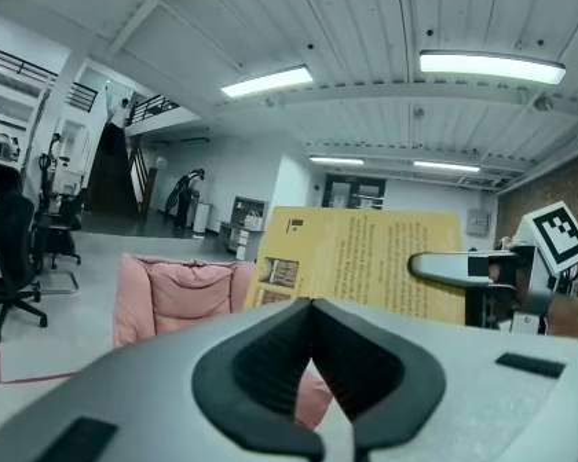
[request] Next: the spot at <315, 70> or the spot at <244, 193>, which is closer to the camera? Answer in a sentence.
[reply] For the spot at <315, 70> versus the spot at <244, 193>, closer to the camera is the spot at <315, 70>.
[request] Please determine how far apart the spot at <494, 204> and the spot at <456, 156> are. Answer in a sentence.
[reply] distance from the spot at <494, 204> to the spot at <456, 156> is roughly 220 cm
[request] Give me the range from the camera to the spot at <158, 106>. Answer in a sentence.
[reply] The estimated depth of the spot at <158, 106> from the camera is 434 cm.
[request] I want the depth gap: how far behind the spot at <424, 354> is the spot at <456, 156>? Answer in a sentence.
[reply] From the viewpoint, the spot at <456, 156> is farther than the spot at <424, 354> by approximately 307 cm.
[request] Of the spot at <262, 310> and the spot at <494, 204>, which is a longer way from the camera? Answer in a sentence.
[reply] When the spot at <262, 310> and the spot at <494, 204> are compared by camera distance, the farther is the spot at <494, 204>.
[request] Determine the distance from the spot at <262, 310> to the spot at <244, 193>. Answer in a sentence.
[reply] The distance from the spot at <262, 310> to the spot at <244, 193> is 454 cm.
